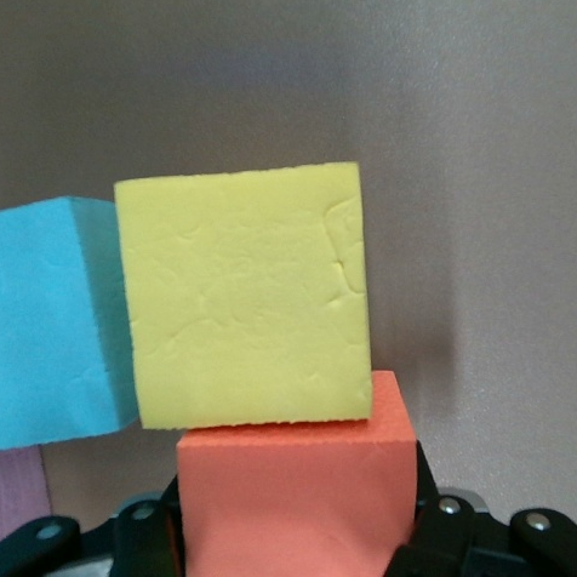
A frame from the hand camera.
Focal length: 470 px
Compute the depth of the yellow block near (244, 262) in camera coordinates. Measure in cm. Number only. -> 11.1
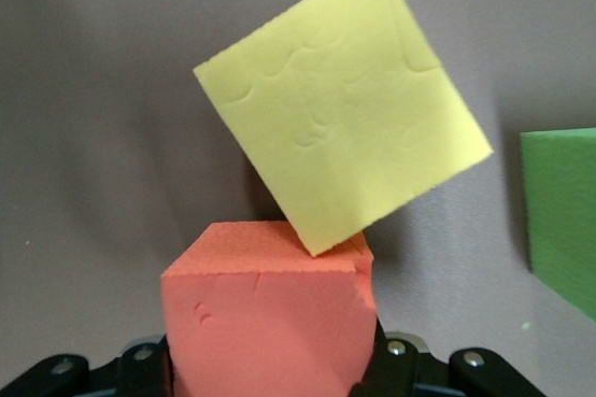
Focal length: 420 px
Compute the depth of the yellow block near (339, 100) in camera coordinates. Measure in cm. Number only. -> 10.9
